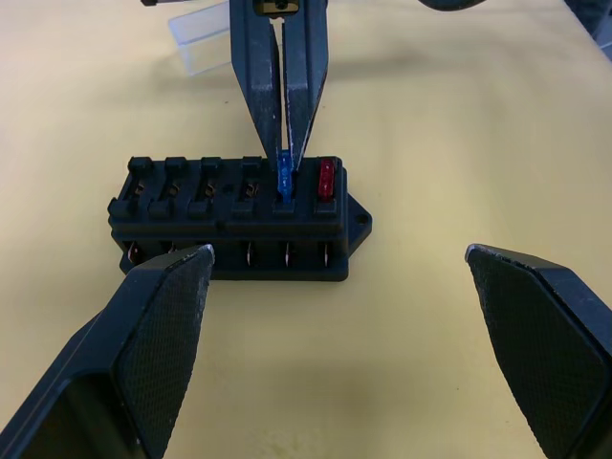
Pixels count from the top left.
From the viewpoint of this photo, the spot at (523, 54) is nine inches away.
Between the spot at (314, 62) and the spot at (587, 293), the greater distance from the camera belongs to the spot at (314, 62).
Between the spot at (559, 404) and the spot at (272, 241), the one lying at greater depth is the spot at (272, 241).
